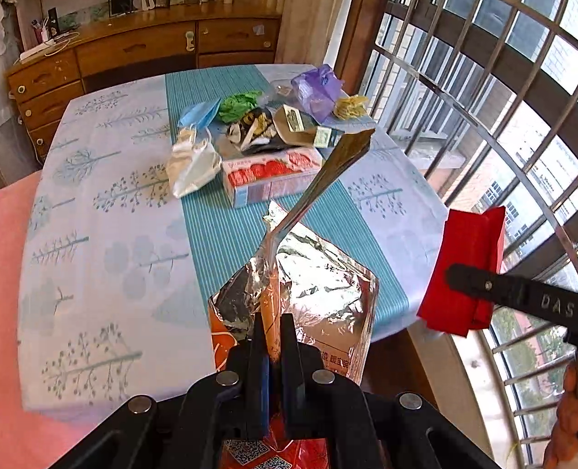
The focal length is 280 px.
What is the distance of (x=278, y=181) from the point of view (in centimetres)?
34.7

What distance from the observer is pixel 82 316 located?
9.23 inches

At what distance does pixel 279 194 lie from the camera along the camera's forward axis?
36.7cm

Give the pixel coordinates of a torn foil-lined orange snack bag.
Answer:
(305, 293)

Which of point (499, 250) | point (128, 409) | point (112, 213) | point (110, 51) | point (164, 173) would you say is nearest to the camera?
point (128, 409)

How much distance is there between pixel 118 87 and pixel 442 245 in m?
0.71

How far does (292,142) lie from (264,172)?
0.08 meters

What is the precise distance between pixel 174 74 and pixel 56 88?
726 millimetres

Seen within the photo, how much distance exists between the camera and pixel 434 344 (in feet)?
2.52

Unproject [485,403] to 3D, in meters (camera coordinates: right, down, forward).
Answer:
(0.604, 0.486, 0.567)

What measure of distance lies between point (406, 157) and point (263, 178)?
314 millimetres

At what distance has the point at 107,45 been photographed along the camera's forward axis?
2.386 feet

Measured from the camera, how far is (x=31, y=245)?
26.3 centimetres

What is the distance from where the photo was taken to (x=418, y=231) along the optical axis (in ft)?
1.28

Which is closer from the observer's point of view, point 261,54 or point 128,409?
point 128,409

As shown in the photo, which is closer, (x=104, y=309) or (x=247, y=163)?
(x=104, y=309)

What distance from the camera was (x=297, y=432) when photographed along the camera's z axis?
6.0 cm

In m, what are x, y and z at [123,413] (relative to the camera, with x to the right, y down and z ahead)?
(-0.043, 0.047, 0.053)
